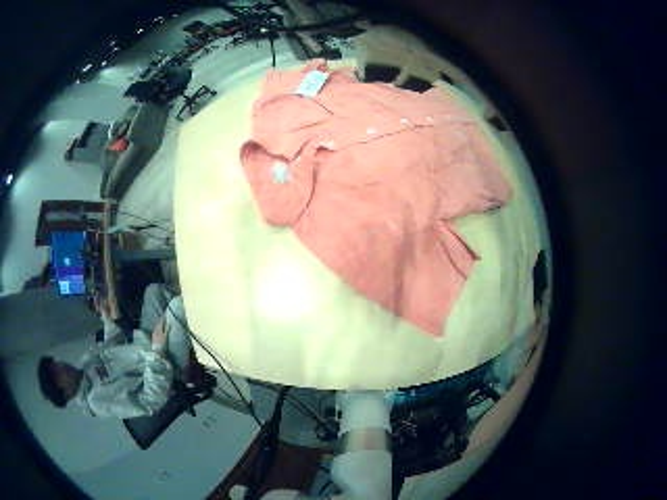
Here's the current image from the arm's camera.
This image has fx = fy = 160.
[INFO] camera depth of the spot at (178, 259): 37 cm
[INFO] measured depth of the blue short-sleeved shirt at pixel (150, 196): not found
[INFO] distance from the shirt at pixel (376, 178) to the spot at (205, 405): 222 cm
